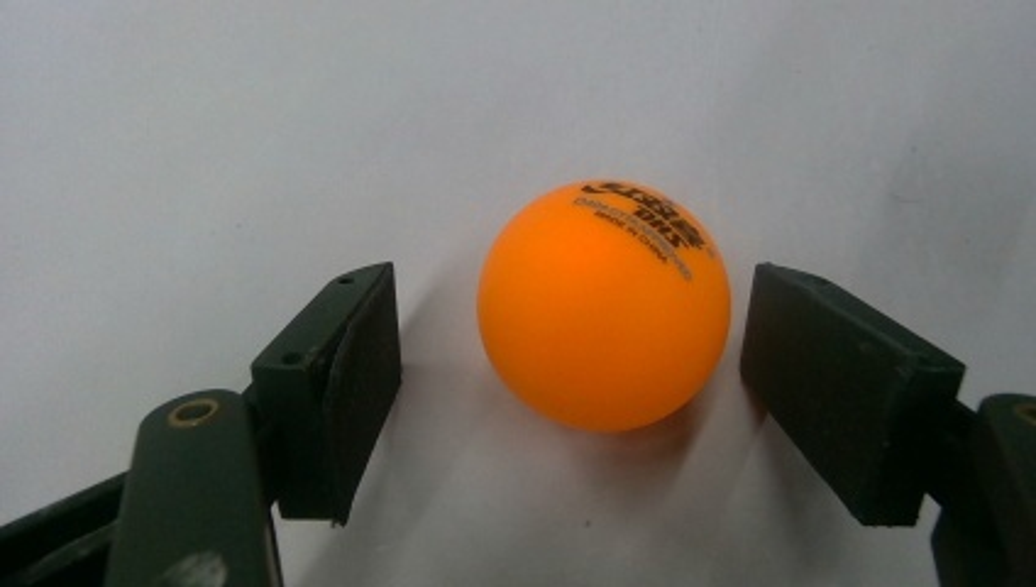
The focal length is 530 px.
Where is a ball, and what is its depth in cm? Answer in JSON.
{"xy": [604, 304], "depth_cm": 6.9}
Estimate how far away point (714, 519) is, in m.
0.09
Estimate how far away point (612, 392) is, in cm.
7.4
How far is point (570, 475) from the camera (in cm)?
9.5
